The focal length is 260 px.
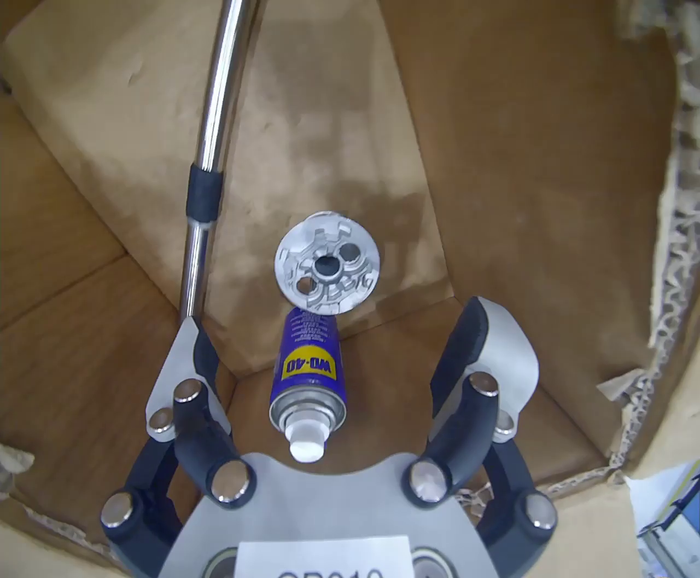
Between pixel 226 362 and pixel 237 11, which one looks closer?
pixel 237 11

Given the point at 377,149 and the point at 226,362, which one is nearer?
the point at 377,149

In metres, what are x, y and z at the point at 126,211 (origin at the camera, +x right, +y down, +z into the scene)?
(-0.146, -0.056, 0.177)

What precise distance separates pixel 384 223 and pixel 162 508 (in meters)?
0.182

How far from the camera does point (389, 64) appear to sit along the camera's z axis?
147 mm

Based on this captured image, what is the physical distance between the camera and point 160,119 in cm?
15.3

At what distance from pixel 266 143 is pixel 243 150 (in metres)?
0.015

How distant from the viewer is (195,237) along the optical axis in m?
0.174

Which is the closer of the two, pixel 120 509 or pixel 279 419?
pixel 120 509

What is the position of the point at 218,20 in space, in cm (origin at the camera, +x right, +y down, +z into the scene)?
(-6.6, -15.0, 13.2)

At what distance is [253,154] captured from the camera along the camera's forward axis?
16.6 centimetres

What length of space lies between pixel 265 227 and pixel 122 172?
0.097 metres

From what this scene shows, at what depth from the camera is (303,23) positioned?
0.443 feet

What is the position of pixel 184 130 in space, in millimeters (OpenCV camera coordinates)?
(-96, -100, 157)

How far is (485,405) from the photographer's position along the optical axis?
0.226 ft

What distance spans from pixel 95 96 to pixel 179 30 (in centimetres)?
6.5

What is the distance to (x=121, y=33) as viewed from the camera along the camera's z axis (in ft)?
0.426

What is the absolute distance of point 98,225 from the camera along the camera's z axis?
16.8cm

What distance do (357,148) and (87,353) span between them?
0.200 metres

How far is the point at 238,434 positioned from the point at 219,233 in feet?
0.526

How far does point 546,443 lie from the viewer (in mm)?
119

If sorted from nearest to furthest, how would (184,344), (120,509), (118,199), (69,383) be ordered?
(120,509)
(184,344)
(69,383)
(118,199)

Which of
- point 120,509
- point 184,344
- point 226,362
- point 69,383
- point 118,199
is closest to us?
point 120,509
